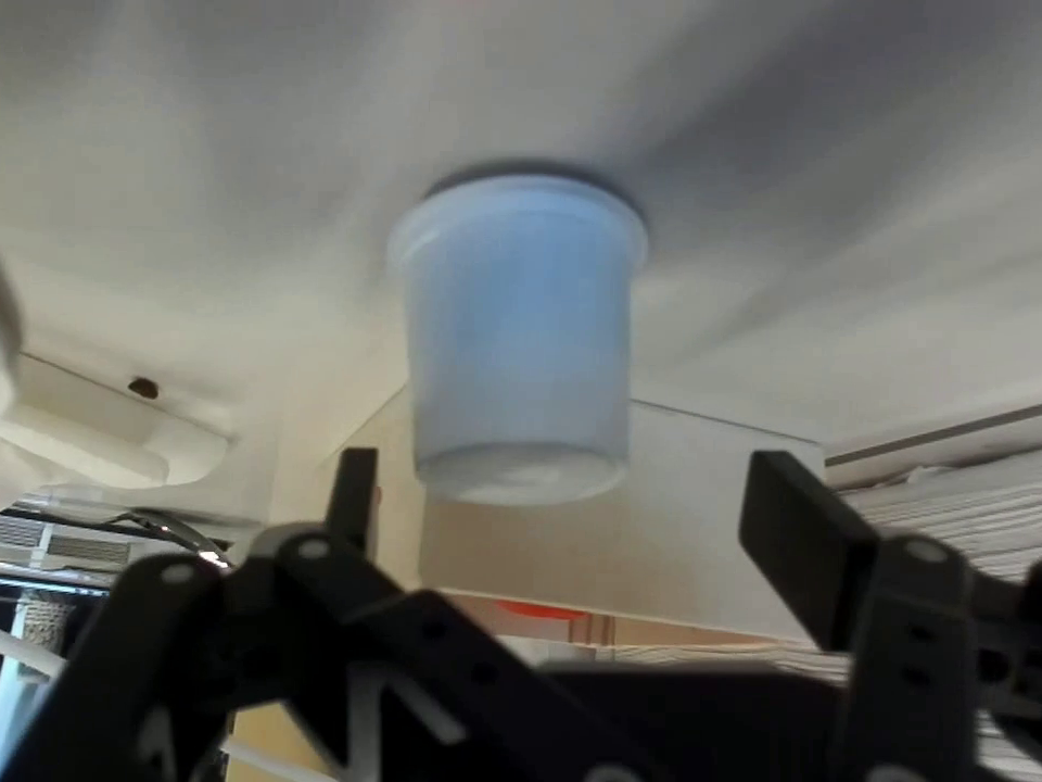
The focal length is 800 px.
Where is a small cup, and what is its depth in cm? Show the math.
Position in the image: (518, 337)
Endpoints: (517, 165), (517, 505)
Size in pixels = 505 − 165 = 340 px
Real size ≈ 6.3 cm
Distance from the camera = focal length × real size ÷ size in pixels = 800 × 6.3 ÷ 340 = 14.8 cm
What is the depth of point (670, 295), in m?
0.18
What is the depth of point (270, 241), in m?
0.17
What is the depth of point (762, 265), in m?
0.16
